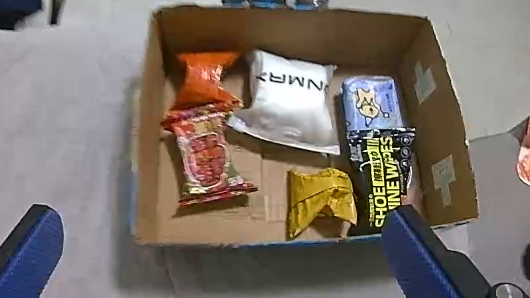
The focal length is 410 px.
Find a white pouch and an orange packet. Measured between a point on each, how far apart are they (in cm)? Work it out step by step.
White pouch: at (291, 100), depth: about 44.2 cm
Orange packet: at (208, 77), depth: about 45.8 cm
Offset in the image plane: about 9.4 cm
Depth offset = 45.8 - 44.2 = 1.6 cm
Total distance = sqrt(offset in the image plane^2 + depth offset^2) = sqrt(9.4^2 + 1.6^2) = 9.5 cm
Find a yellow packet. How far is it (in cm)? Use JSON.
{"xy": [318, 197], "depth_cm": 40.1}
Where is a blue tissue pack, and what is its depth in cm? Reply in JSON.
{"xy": [371, 104], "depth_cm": 46.9}
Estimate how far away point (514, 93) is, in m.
1.39
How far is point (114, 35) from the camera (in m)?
0.56
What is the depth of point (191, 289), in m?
0.39
